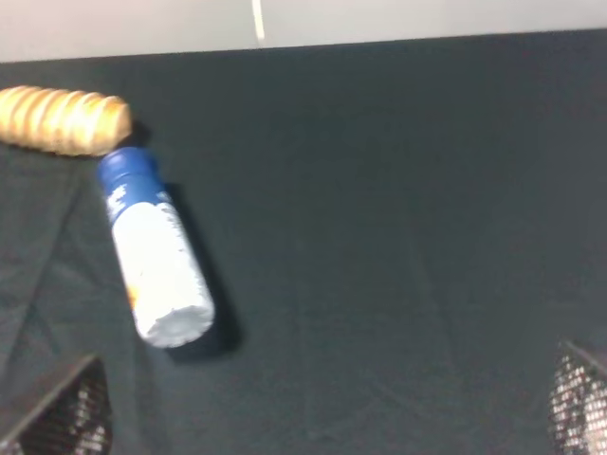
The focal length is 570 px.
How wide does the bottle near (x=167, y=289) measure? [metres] Approximately 0.047 metres.
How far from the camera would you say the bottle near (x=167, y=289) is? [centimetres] The camera is 36.3 centimetres from the bottle near (x=167, y=289).
